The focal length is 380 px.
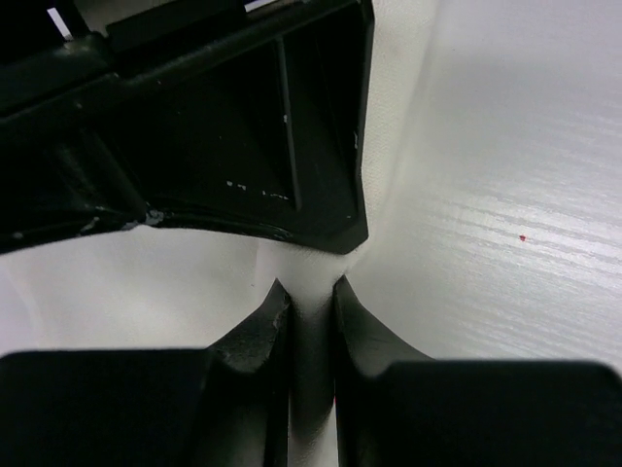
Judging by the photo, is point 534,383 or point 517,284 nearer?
point 534,383

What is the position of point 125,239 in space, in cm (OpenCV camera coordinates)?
(-9.3, 0.2, 18.4)

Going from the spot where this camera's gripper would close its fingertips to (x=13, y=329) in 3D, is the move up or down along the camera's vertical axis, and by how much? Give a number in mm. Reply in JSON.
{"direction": "down", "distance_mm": 31}

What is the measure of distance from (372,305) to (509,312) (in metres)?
0.049

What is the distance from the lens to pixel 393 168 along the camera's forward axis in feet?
0.501

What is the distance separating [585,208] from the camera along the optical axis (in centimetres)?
13.3

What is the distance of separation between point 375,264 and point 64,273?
0.518 feet

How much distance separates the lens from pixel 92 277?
0.615 ft

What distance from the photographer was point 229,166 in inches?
3.44

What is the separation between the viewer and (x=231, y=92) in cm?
8.0

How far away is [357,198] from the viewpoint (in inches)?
4.76

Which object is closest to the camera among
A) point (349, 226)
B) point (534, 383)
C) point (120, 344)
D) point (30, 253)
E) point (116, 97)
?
point (534, 383)

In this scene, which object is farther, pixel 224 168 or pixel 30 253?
pixel 30 253

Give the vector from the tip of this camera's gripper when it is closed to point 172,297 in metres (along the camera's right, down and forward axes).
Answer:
(-0.064, 0.010, 0.025)

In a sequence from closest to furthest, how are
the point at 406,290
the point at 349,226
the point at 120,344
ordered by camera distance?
the point at 349,226, the point at 406,290, the point at 120,344

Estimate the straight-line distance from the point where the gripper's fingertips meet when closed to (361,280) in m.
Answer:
0.020

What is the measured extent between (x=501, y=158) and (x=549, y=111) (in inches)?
0.93

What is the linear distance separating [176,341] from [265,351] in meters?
0.108

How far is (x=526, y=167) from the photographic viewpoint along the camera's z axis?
0.139m

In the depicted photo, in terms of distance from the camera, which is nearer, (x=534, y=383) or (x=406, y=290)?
(x=534, y=383)

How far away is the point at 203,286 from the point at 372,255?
76mm

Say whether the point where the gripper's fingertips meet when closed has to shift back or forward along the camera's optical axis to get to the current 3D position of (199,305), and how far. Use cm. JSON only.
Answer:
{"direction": "forward", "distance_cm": 2.0}

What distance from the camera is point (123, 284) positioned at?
0.182m

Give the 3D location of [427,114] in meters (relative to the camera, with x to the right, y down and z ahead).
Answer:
(0.044, -0.048, 0.151)

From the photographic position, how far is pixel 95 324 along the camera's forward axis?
0.184 meters

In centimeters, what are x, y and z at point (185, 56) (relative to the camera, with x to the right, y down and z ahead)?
(-2.1, -2.8, 6.0)

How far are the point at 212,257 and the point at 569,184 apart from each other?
0.144m
